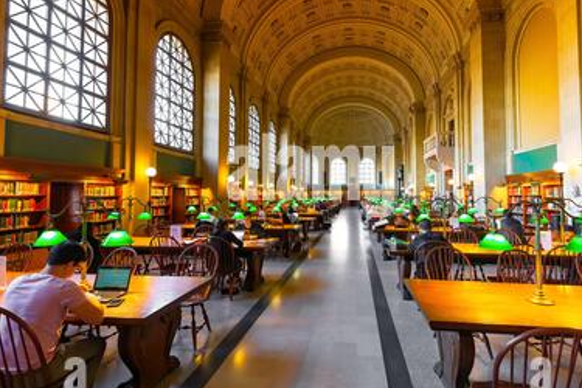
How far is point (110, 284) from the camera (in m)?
2.746
